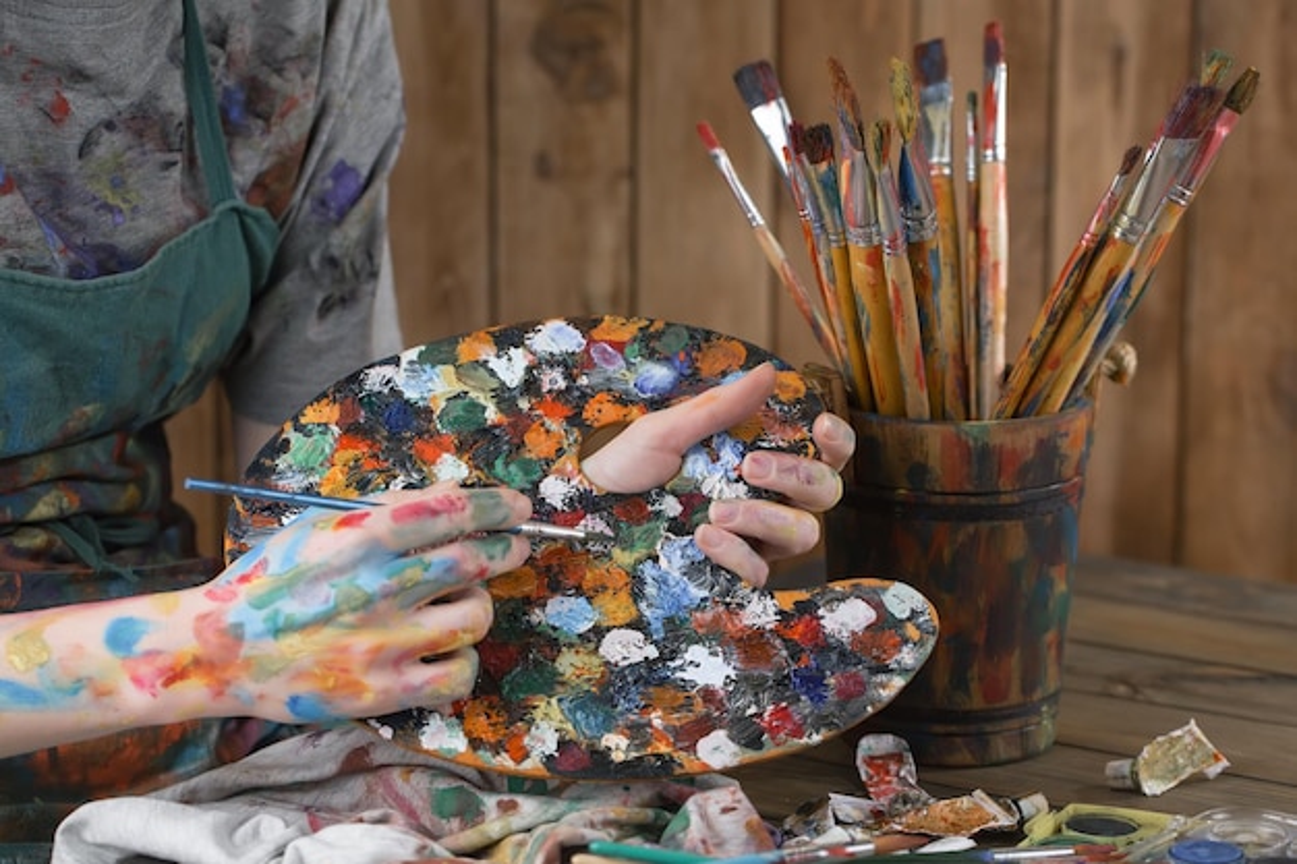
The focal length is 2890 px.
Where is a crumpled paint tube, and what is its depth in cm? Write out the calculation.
Location: (966, 815)
Endpoints: (889, 825), (1047, 807)
Span in the image = √((1047 - 889)² + (825 - 807)²) = 159 px
Actual span ≈ 8.6 cm
Distance from the camera = focal length · actual span / span in the image = 2890 · 8.6 / 159 = 156.3 cm
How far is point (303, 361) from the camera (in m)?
2.009
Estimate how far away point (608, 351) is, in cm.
163.3
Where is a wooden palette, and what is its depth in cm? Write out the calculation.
Location: (618, 597)
Endpoints: (344, 380), (854, 722)
Span in the image = √((854 - 344)² + (722 - 380)²) = 614 px
Actual span ≈ 33.9 cm
Distance from the camera = focal length · actual span / span in the image = 2890 · 33.9 / 614 = 159.6 cm
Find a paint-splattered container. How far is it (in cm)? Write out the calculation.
Location: (970, 570)
Endpoints: (958, 425), (987, 761)
Span in the image = √((987 - 958)² + (761 - 425)²) = 337 px
Actual span ≈ 19.7 cm
Distance from the camera = focal length · actual span / span in the image = 2890 · 19.7 / 337 = 168.9 cm
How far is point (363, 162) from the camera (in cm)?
197.9
